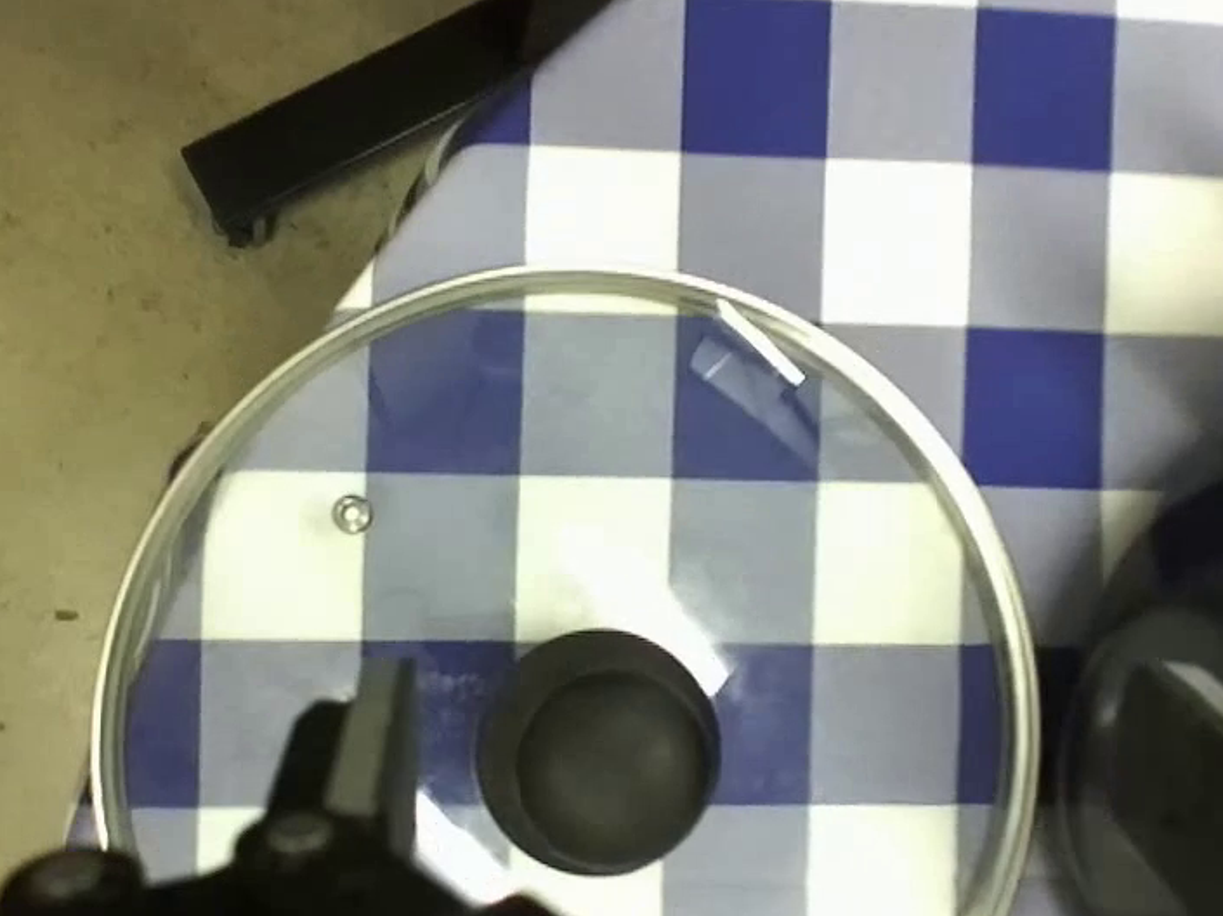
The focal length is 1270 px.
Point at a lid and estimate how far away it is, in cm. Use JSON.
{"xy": [578, 488], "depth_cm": 34.4}
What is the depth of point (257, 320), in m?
1.049
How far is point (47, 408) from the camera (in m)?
1.038
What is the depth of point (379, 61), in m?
0.975
